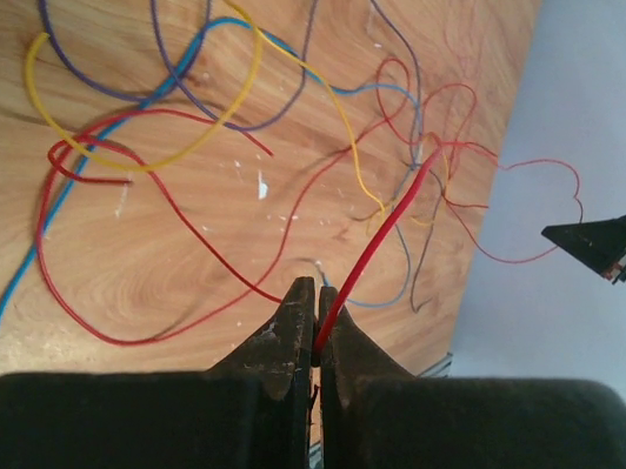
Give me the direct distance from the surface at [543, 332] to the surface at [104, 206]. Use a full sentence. The distance separating the surface at [543, 332] and the surface at [104, 206] is roughly 81.3 cm.
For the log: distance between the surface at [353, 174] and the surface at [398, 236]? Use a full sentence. The real-world distance between the surface at [353, 174] and the surface at [398, 236] is approximately 13.8 cm.
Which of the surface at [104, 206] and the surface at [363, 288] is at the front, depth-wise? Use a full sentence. Checking the surface at [104, 206] against the surface at [363, 288], the one with less depth is the surface at [104, 206].
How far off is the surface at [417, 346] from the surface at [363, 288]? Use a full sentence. Taking depth into account, the surface at [363, 288] and the surface at [417, 346] are 26.0 cm apart.
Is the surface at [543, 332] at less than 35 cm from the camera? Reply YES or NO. NO
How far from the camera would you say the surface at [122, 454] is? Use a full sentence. The range from the camera to the surface at [122, 454] is 3.1 cm.
